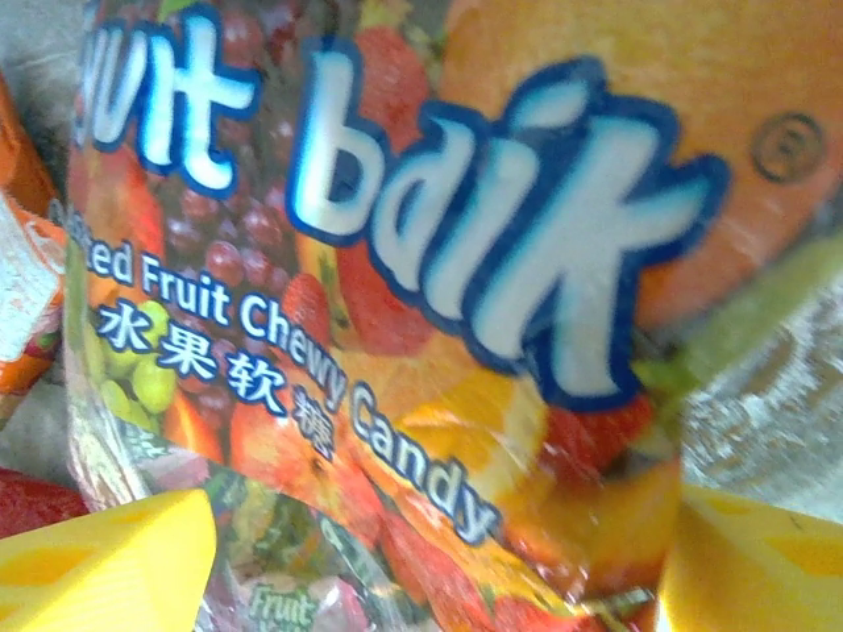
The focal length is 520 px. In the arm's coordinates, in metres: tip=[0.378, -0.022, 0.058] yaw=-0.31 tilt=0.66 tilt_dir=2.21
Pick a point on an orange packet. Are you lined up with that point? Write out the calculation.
Orange packet: pixel (30, 237)
Spot straight below the gripper: (429, 511)
Offset right in the image ≈ -0.200 m
Offset up in the image ≈ 0.063 m
Image right, in the arm's axes = (cos(yaw), sin(yaw)) = (cos(-0.31), sin(-0.31)) = (0.952, -0.305)
Image up, in the arm's axes = (-sin(yaw), cos(yaw)) = (0.305, 0.952)
Move = offset right × image right + offset up × image up = -0.200 × (0.952, -0.305) + 0.063 × (0.305, 0.952) = (-0.171, 0.121) m
New position = tip + move = (0.378, -0.022) + (-0.171, 0.121) = (0.207, 0.099) m
Distance to move = √((-0.171)² + 0.121²) = 0.209 m
Lined up (within 0.02 m)? 0.209 ≥ 0.02, so no
